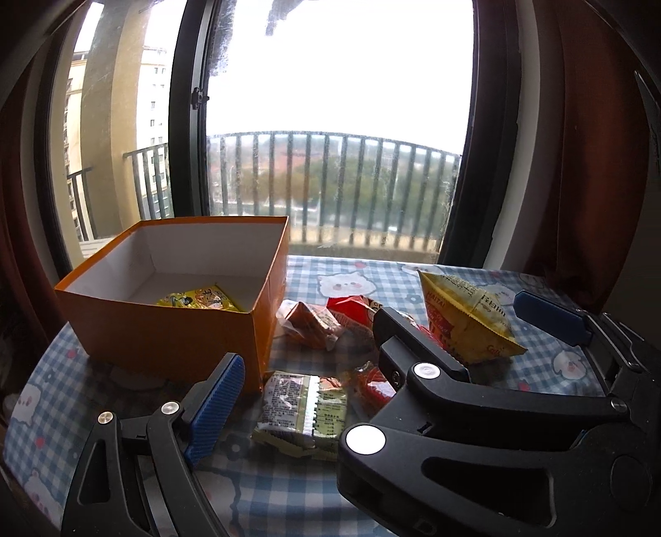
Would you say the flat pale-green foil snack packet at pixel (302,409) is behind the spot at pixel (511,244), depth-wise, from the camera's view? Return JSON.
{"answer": false}
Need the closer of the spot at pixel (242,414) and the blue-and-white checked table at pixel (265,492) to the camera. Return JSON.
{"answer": "blue-and-white checked table at pixel (265,492)"}
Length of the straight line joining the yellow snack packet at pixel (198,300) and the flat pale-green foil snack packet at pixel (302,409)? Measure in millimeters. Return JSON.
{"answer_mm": 198}
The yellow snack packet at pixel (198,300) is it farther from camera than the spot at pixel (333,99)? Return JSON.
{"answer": false}
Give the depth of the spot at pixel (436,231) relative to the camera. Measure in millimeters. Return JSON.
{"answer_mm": 709}
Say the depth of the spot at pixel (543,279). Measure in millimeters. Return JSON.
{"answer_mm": 533}
